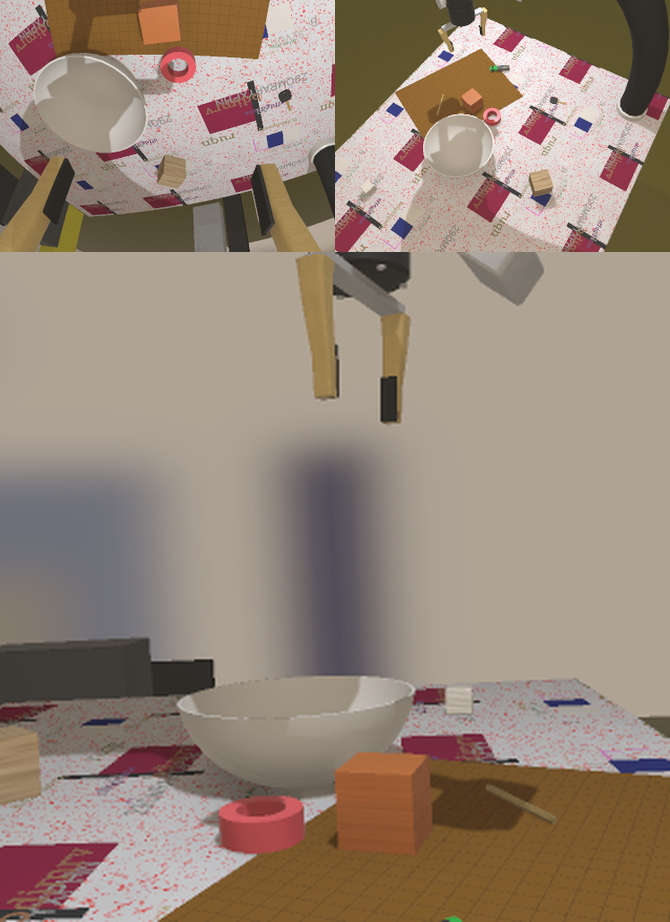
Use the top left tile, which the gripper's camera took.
**Question:** What is the depth value of the key seen at [286, 97]?
**Answer:** 369 millimeters

**Question:** Farther one, point [271, 15] or the bowl seen at [90, 102]?
**Answer:** The bowl seen at [90, 102]

**Question:** Compare the depth of the cube seen at [160, 21] and point [319, 109]; which is closer to the camera?
**Answer:** The cube seen at [160, 21]

